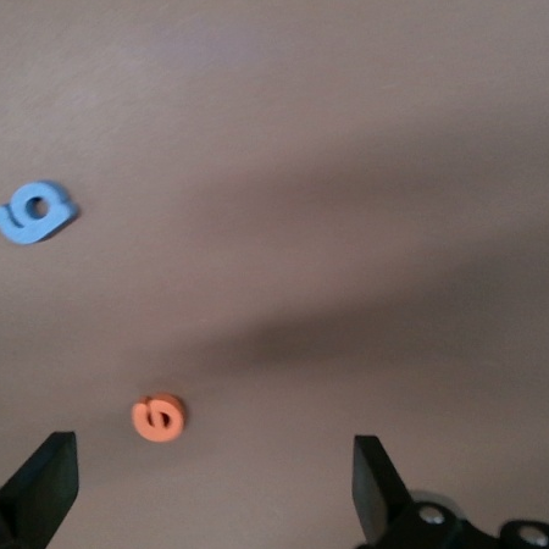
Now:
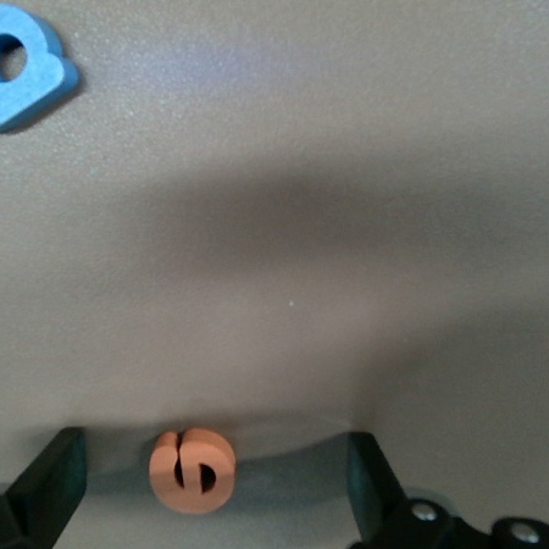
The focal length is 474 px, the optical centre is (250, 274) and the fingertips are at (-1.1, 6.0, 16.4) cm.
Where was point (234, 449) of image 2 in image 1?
[182, 401]
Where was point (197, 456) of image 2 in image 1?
[158, 408]
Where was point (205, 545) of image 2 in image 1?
[172, 461]
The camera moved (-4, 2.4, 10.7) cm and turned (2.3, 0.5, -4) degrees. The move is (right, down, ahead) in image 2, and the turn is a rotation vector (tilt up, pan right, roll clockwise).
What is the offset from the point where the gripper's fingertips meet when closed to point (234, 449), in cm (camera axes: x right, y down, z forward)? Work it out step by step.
Same point in image 1: (182, 401)
Lens distortion: small
Corrected for the turn = (182, 401) rotated by (-2.3, -0.5, 4) degrees = (167, 417)
Shift in x = 167 − 234 = -67 px
Pixels from centre = 167 − 250 = -83 px
Depth = (focal length × move right − pixels from centre × move ahead) ÷ shift = (474 × (-4) − (-83) × 10.7) ÷ (-67) = (-1896 − (-888.1)) ÷ (-67) = -1007.9 ÷ (-67) = 15.0 cm
Right of the camera = (x − centre x) × depth ÷ focal length = (234 − 250) × 15.0 ÷ 474 = -0.5 cm
Down from the camera = (y − centre y) × depth ÷ focal length = (449 − 274) × 15.0 ÷ 474 = 5.5 cm
Offset = (right, down, depth) − fingertips = (-0.5, 5.5, 15.0) − (-1.1, 6.0, 16.4) = (0.6, -0.5, -1.4) cm
Would closing now pinch that exact spot? yes
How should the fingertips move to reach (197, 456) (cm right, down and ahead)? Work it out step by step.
Same point in image 1: (158, 408)
Lens distortion: small
Corrected for the turn = (158, 408) rotated by (-2.3, -0.5, 4) degrees = (143, 422)
Shift in x = 143 − 197 = -54 px
Pixels from centre = 143 − 250 = -107 px
Depth = (focal length × move right − pixels from centre × move ahead) ÷ shift = (474 × (-4) − (-107) × 10.7) ÷ (-54) = (-1896 − (-1144.9)) ÷ (-54) = -751.1 ÷ (-54) = 13.9 cm
Right of the camera = (x − centre x) × depth ÷ focal length = (197 − 250) × 13.9 ÷ 474 = -1.6 cm
Down from the camera = (y − centre y) × depth ÷ focal length = (456 − 274) × 13.9 ÷ 474 = 5.3 cm
Offset = (right, down, depth) − fingertips = (-1.6, 5.3, 13.9) − (-1.1, 6.0, 16.4) = (-0.5, -0.7, -2.5) cm
Would closing now pinch that exact spot? yes
